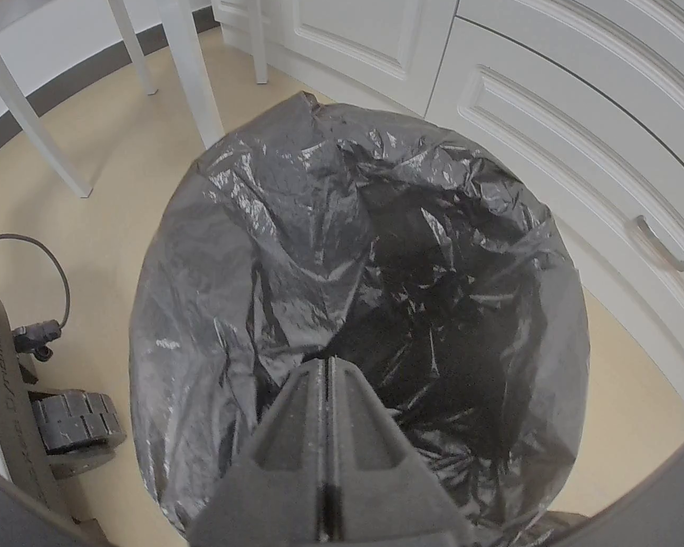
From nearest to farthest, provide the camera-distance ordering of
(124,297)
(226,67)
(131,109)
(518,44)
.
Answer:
(518,44) < (124,297) < (131,109) < (226,67)

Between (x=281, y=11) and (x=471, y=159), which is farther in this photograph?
(x=281, y=11)

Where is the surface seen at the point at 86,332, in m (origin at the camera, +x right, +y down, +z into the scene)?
(-0.373, 0.106, 0.309)

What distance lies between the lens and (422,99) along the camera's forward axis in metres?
0.385

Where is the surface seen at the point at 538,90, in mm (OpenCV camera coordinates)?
(252, -212, 250)

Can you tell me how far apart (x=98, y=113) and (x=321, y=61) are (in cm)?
64.7

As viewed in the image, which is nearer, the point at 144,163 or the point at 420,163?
the point at 420,163

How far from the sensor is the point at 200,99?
0.257m

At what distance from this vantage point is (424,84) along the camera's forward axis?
14.17 inches

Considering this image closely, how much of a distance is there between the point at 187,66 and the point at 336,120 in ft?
0.721

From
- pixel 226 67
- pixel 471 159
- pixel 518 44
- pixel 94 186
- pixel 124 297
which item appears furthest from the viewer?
pixel 226 67

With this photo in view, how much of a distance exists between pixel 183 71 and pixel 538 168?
18.79 inches

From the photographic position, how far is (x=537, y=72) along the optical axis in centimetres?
23.5

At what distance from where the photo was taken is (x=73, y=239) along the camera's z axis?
14.23 inches

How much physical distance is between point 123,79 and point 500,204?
41.91 inches

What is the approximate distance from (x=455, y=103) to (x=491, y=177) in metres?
0.302

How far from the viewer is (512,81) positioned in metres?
0.266

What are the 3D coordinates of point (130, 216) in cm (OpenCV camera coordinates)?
(-37.1, -8.7, 39.1)

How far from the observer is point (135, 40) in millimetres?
399

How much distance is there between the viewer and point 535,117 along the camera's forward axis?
0.279 meters

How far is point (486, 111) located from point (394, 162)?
0.303 m

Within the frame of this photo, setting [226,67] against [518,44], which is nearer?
[518,44]

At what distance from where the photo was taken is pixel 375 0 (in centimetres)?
29.3
